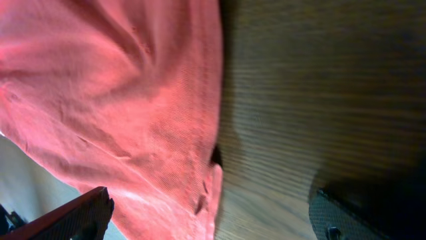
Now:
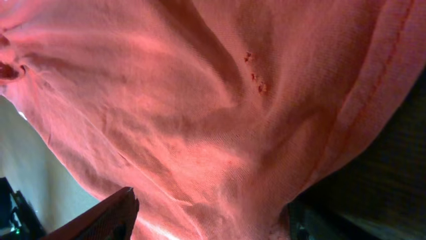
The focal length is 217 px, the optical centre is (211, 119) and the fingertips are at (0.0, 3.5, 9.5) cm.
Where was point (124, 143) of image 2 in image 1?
[77, 125]
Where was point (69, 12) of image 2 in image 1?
[13, 25]
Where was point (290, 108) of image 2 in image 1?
[165, 59]
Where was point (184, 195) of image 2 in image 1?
[123, 152]
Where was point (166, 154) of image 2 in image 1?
[106, 123]
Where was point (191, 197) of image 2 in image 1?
[128, 152]
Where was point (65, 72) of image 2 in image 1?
[25, 79]
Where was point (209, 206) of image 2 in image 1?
[142, 152]
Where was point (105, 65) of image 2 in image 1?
[54, 66]
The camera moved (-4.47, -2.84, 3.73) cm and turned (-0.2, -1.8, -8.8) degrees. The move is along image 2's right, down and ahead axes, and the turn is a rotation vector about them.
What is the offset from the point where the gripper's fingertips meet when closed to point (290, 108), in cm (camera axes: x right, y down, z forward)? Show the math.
Match in image 1: (165, 59)
Lens distortion: small
With the camera's turn undone = (165, 59) rotated by (0.2, 1.8, 8.8) degrees = (182, 53)
Disparity in x = 182 - 290 = -108 px
Pixels from centre = 182 - 211 = -29 px
Depth = (focal length × move right - pixels from centre × move ahead) / disparity = (217 × (-4.47) - (-29) × 3.73) / (-108) = (-969.99 - (-108.17)) / (-108) = -861.82 / (-108) = 8.0 cm
Right of the camera = (x - centre x) × depth / focal length = (290 - 211) × 8.0 / 217 = 2.9 cm
Down from the camera = (y - centre y) × depth / focal length = (108 - 119) × 8.0 / 217 = -0.4 cm
Offset = (right, down, depth) - fingertips = (2.9, -0.4, 8.0) - (0.0, 3.5, 9.5) = (2.9, -3.9, -1.5) cm
Between the fingers? no
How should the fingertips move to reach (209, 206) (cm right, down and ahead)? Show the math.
Match in image 1: (142, 152)
Lens distortion: small
With the camera's turn undone = (142, 152) rotated by (0.2, 1.8, 8.8) degrees = (145, 141)
Disparity in y = 141 - 206 = -65 px
Pixels from centre = 141 - 119 = 22 px
Depth = (focal length × move down - pixels from centre × move ahead) / disparity = (217 × (-2.84) - 22 × 3.73) / (-65) = (-616.28 - 82.06) / (-65) = -698.34 / (-65) = 10.7 cm
Right of the camera = (x - centre x) × depth / focal length = (209 - 211) × 10.7 / 217 = -0.1 cm
Down from the camera = (y - centre y) × depth / focal length = (206 - 119) × 10.7 / 217 = 4.3 cm
Offset = (right, down, depth) - fingertips = (-0.1, 4.3, 10.7) - (0.0, 3.5, 9.5) = (-0.1, 0.8, 1.2) cm
Between the fingers? maybe
